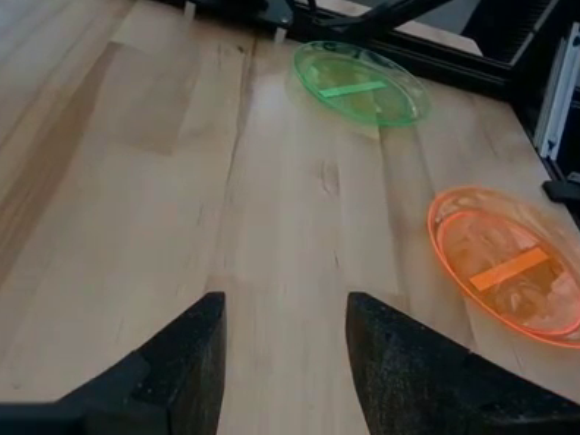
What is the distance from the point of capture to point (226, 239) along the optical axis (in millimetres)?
323

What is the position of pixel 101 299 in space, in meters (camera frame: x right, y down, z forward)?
(-0.108, 0.047, 0.261)

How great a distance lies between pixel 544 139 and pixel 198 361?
0.58 m

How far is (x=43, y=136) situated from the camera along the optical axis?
0.34m

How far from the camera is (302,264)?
0.33m

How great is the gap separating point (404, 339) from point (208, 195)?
0.28 metres

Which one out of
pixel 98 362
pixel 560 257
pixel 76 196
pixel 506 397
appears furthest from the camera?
pixel 560 257

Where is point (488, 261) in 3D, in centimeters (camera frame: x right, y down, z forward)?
(15.7, 3.6, 39.1)

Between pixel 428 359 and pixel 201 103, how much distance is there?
38.8 cm

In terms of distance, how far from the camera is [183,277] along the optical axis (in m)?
0.29

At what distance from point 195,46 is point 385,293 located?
32.8cm

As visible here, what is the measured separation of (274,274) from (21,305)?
0.15m

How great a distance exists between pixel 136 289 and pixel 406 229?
0.22m

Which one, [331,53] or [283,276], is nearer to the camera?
[283,276]

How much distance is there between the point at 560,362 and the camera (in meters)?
0.34

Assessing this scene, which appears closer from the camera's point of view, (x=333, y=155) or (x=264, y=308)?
(x=264, y=308)

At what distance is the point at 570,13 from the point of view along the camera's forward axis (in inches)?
22.01

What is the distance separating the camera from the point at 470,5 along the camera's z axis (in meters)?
1.22

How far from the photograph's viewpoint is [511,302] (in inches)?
14.35

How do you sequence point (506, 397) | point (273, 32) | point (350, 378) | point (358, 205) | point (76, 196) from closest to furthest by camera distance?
point (506, 397) → point (350, 378) → point (76, 196) → point (358, 205) → point (273, 32)

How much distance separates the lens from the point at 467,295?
1.167 feet

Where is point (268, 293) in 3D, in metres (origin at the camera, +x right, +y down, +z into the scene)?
(-0.014, 0.049, 0.302)

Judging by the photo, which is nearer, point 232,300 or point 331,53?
point 232,300
